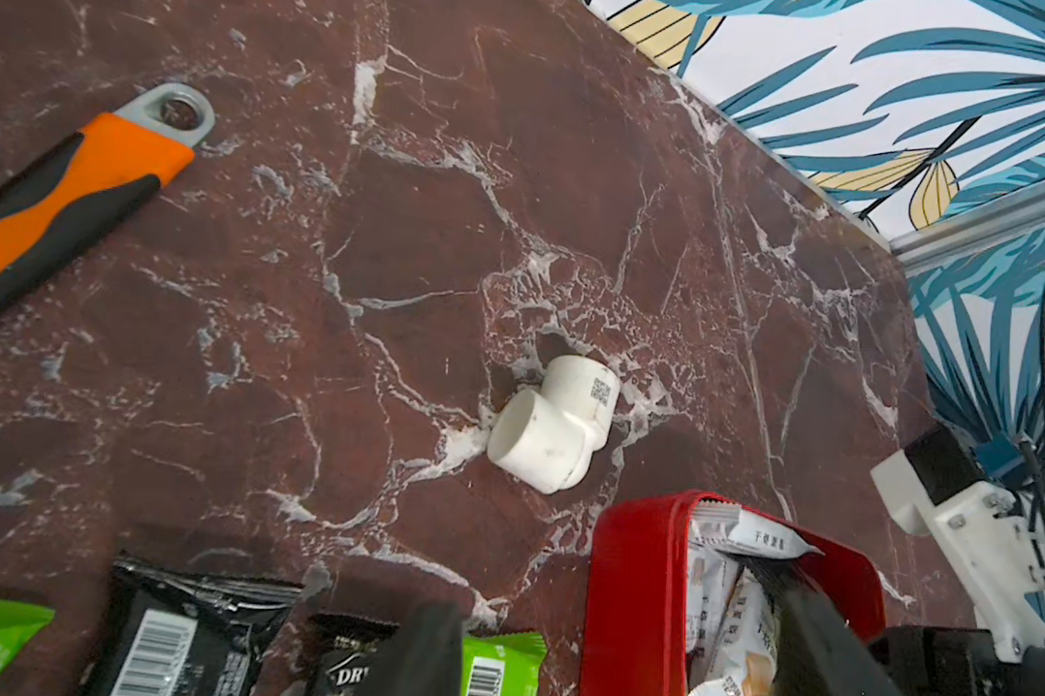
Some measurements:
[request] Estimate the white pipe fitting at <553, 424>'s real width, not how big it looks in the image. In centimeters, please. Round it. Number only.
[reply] 5
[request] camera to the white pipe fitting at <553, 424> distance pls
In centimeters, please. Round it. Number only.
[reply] 29
